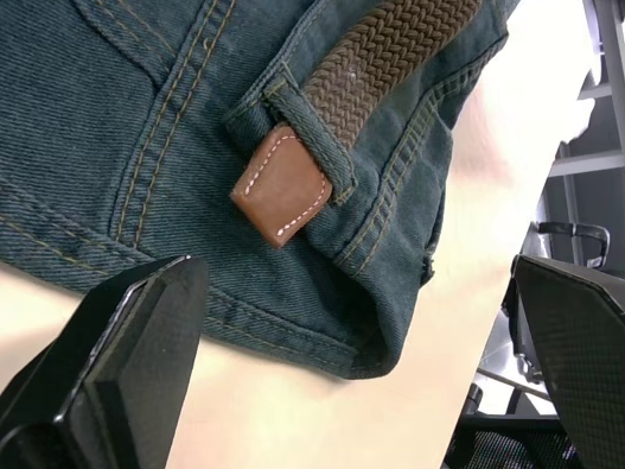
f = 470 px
Of the spot at pixel (493, 52) and the spot at pixel (416, 260), the more remote from the camera is the spot at pixel (493, 52).
The distance between the lens and the spot at pixel (376, 255) is 19 cm.
The camera sees the spot at pixel (597, 376) at a depth of 7 cm.
As for the spot at pixel (623, 298) and the spot at pixel (274, 27), the farther away is the spot at pixel (274, 27).
The depth at the spot at pixel (202, 232) is 15 cm.
The actual distance between the spot at pixel (202, 232) and the spot at pixel (416, 260) is close to 11 cm.
